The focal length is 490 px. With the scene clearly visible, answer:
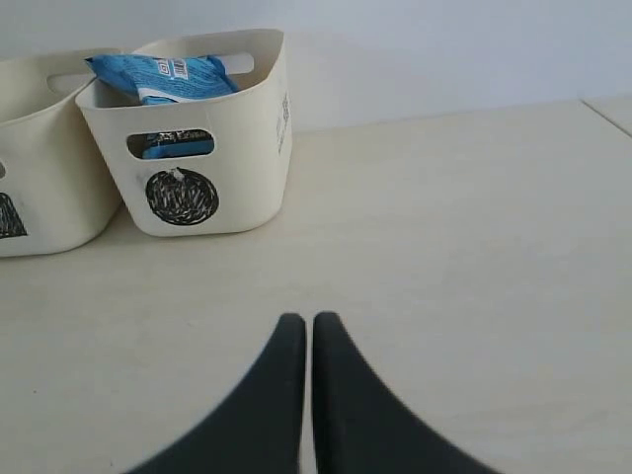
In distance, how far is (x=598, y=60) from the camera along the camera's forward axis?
0.630 metres

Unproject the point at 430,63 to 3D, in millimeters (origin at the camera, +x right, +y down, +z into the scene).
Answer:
(148, -197, 628)

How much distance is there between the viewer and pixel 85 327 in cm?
39.8

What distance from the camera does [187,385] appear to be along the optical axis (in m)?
0.336

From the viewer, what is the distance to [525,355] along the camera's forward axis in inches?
12.72

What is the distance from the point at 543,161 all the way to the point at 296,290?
1.051ft

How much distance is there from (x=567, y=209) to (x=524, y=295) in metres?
0.133

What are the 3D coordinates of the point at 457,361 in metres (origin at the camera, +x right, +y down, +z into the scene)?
(0.095, 0.096, 0.325)

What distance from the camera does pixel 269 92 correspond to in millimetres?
438

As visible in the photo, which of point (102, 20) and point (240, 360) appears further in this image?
point (102, 20)

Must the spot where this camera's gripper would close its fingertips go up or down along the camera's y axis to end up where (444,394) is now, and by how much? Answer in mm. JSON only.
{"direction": "down", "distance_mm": 79}

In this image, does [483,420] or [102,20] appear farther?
[102,20]

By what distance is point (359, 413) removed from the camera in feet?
0.245

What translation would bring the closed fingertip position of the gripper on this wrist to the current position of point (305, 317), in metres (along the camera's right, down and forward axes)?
(-0.006, 0.046, 0.257)

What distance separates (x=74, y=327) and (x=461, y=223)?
34.8 centimetres

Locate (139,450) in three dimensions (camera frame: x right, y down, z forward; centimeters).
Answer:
(-10.6, 14.2, 29.9)

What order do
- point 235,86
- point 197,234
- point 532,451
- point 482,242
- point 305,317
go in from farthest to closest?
point 235,86, point 197,234, point 482,242, point 305,317, point 532,451

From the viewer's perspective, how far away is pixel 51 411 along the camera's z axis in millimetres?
332

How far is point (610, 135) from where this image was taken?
567mm

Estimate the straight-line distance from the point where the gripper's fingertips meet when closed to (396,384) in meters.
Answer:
0.217

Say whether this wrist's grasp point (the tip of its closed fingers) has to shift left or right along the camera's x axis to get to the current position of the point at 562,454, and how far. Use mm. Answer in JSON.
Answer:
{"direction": "right", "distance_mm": 135}

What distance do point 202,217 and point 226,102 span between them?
12.2 cm

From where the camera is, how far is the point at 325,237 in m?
0.463

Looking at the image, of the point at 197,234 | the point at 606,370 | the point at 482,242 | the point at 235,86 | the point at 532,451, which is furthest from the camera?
the point at 235,86

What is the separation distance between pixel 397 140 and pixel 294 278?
0.934 ft

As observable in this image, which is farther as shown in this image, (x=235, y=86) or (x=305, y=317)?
(x=235, y=86)
